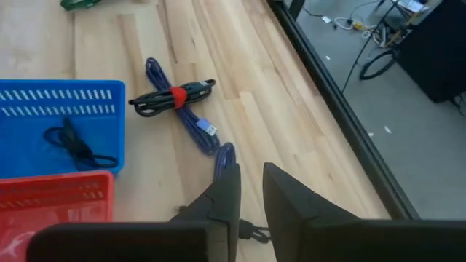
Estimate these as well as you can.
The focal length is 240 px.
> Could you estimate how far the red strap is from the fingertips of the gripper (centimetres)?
about 22.5 cm
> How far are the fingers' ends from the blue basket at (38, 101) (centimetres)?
about 28.5 cm
